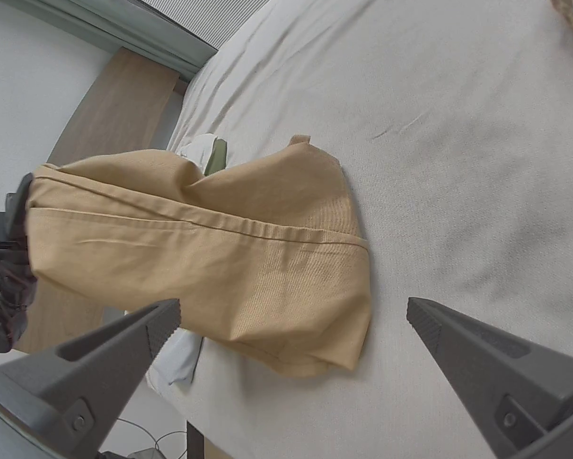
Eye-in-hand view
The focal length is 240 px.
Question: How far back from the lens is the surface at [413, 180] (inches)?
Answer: 8.8 in

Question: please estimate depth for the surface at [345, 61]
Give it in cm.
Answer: 32.7 cm

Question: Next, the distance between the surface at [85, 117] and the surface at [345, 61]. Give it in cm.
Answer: 115.6 cm

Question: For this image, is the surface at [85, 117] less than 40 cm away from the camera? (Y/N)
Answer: N

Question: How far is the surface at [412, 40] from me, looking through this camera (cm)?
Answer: 24.1 cm

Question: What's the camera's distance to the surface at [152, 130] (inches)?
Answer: 41.6 in

